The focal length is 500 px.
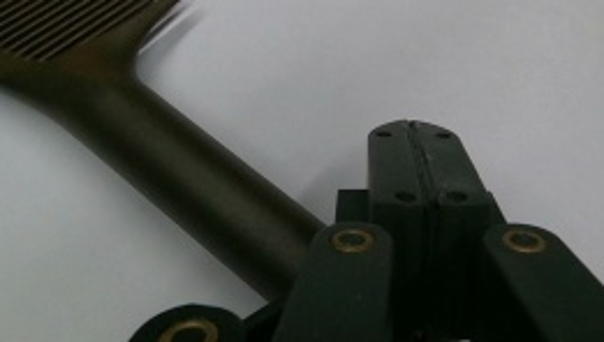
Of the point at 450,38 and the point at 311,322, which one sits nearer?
the point at 311,322

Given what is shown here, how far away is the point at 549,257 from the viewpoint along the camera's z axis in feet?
0.209

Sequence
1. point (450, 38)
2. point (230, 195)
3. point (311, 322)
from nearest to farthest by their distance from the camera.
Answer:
point (311, 322), point (230, 195), point (450, 38)

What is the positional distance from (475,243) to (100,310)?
0.256 ft

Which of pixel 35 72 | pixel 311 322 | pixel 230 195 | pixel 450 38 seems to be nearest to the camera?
pixel 311 322

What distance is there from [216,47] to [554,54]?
0.092m

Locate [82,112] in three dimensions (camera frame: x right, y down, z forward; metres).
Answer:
(-0.043, -0.012, 0.107)

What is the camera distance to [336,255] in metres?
0.067

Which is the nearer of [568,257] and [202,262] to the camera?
[568,257]

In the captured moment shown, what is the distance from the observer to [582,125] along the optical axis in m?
0.122

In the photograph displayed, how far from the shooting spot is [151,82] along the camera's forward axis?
0.430 feet

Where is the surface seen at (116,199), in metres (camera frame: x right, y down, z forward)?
(-0.041, 0.006, 0.119)

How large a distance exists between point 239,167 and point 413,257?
0.037m

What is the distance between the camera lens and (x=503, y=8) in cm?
13.7

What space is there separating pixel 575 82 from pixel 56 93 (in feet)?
0.410

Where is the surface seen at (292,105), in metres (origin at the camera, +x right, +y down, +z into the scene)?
(-0.002, -0.016, 0.127)

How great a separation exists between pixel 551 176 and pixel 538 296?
71 millimetres

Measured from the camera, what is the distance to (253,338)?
64 mm

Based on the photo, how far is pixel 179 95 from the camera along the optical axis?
0.424ft

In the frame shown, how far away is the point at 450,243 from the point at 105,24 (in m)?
0.094

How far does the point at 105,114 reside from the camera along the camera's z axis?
4.13 inches

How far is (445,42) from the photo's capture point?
0.133m

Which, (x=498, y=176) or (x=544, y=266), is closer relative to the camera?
(x=544, y=266)
